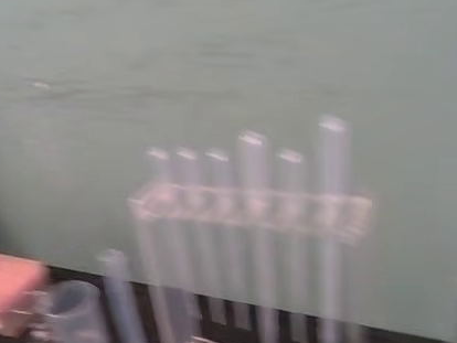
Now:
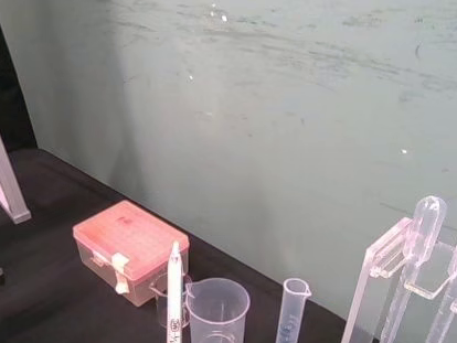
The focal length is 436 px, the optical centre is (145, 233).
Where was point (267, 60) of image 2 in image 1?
[85, 110]
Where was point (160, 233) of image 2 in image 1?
[17, 267]
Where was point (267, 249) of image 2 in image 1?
[140, 273]
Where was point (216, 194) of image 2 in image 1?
[83, 237]
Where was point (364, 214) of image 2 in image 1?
hidden
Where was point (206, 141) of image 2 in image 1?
[60, 192]
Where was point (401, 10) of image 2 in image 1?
[164, 51]
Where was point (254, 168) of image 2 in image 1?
[105, 203]
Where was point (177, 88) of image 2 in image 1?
[21, 153]
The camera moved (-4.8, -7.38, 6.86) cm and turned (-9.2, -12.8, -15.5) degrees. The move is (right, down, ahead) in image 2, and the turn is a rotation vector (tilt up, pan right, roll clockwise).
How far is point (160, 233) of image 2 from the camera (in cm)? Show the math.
Same point in image 1: (17, 267)
Lens distortion: small
Without the rotation = (17, 267) rotated by (9.2, 12.8, 15.5) degrees = (122, 176)
Parallax in y = 176 − 233 = -57 px
Pixels from centre = 176 − 233 = -57 px
Depth = (focal length × move down − pixels from centre × move ahead) ÷ parallax = (436 × (-7.38) − (-57) × 6.86) ÷ (-57) = (-3217.68 − (-391.02)) ÷ (-57) = -2826.66 ÷ (-57) = 49.6 cm
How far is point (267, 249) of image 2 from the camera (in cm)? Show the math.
Same point in image 1: (140, 273)
Lens distortion: small
Without the rotation = (140, 273) rotated by (9.2, 12.8, 15.5) degrees = (236, 214)
Parallax in y = 214 − 249 = -35 px
Pixels from centre = 214 − 233 = -19 px
Depth = (focal length × move down − pixels from centre × move ahead) ÷ parallax = (436 × (-7.38) − (-19) × 6.86) ÷ (-35) = (-3217.68 − (-130.34)) ÷ (-35) = -3087.34 ÷ (-35) = 88.2 cm
